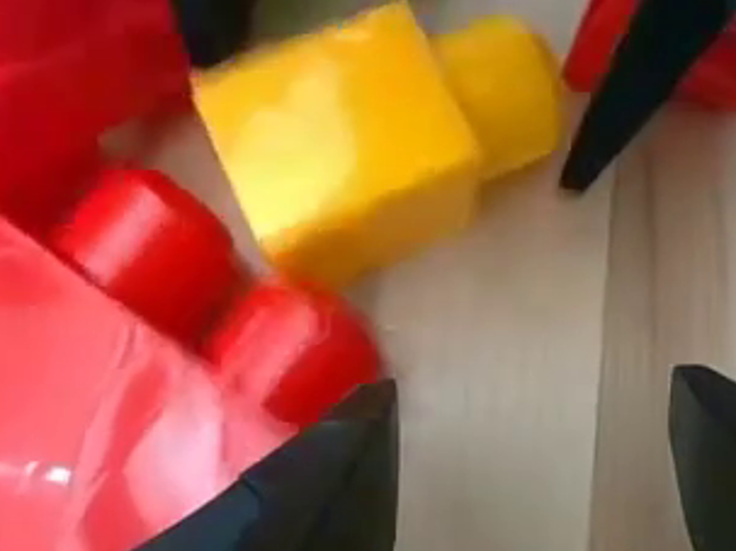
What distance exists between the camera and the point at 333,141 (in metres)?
0.120

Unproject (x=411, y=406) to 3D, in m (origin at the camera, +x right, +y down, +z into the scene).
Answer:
(0.008, 0.023, 0.136)

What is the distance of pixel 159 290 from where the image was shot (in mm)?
124

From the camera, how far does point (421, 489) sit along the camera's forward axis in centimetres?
13.2

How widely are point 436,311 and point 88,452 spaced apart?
0.062 metres

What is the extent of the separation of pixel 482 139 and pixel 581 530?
68 millimetres

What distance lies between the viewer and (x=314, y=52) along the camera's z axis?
0.406 feet

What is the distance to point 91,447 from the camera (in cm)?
10.7

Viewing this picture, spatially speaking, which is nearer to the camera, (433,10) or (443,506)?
(443,506)

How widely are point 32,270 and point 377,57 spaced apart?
60 mm

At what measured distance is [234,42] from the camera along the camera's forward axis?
13.2cm

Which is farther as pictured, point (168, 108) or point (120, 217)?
point (168, 108)

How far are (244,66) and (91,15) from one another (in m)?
0.027

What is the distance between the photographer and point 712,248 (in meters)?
0.141

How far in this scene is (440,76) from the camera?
0.122 meters

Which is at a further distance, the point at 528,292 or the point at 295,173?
the point at 528,292

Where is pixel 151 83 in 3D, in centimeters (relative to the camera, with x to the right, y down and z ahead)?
(-3.8, -3.4, 14.3)

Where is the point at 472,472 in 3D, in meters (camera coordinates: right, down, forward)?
(0.018, 0.033, 0.133)

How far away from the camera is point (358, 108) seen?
121mm

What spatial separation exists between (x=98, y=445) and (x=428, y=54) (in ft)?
0.243

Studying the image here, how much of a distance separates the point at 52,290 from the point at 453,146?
61 millimetres
